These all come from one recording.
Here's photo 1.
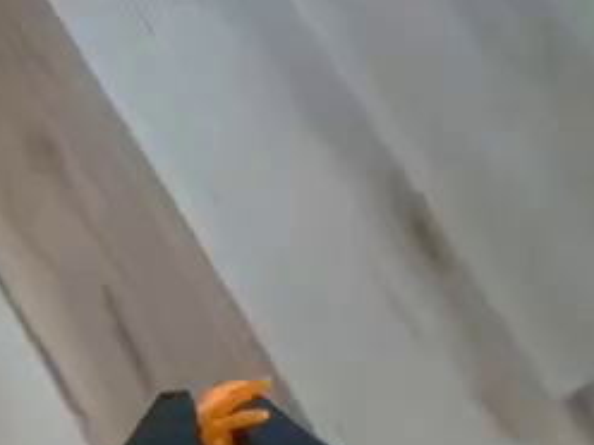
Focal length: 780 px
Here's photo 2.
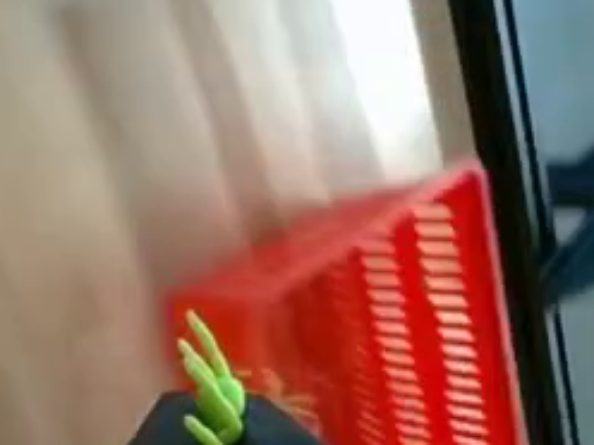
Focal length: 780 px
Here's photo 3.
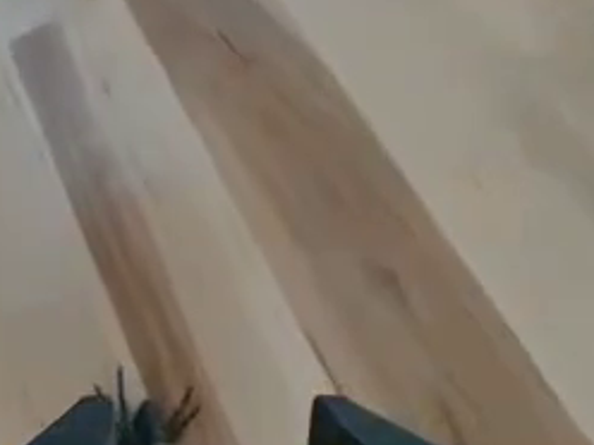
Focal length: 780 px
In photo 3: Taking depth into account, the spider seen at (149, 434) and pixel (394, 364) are sixty-four millimetres apart.
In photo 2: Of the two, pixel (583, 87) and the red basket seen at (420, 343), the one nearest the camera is the red basket seen at (420, 343).
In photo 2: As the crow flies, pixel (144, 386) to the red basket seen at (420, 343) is one hundred seventeen millimetres.
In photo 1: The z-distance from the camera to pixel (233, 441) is eighty-nine millimetres.
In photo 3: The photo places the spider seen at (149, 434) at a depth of one hundred ninety-six millimetres.
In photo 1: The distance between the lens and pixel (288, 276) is one hundred sixty-eight millimetres.
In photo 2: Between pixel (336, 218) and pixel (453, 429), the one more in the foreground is pixel (336, 218).
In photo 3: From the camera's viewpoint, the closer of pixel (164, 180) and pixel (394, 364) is pixel (394, 364).
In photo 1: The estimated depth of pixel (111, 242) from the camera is one hundred sixty-nine millimetres.
